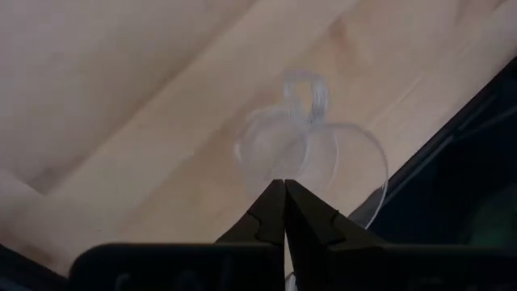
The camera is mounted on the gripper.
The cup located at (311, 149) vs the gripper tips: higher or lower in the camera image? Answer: Higher
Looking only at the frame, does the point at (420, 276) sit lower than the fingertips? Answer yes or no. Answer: Yes
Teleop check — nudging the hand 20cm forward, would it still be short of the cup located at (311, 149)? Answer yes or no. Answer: No
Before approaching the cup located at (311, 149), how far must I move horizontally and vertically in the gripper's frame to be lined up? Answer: Right by 1.4in, down by 1.1in
